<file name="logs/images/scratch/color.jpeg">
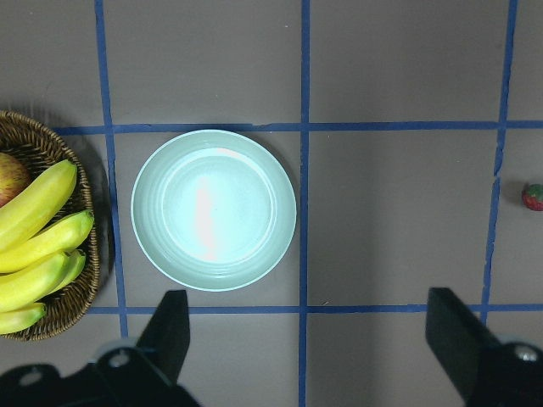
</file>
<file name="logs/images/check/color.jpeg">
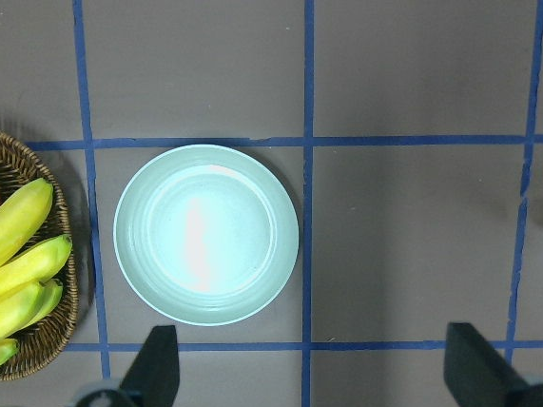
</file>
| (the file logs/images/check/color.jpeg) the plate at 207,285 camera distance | 50.4 centimeters. |
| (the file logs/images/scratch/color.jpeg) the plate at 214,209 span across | 19.9 centimeters. |
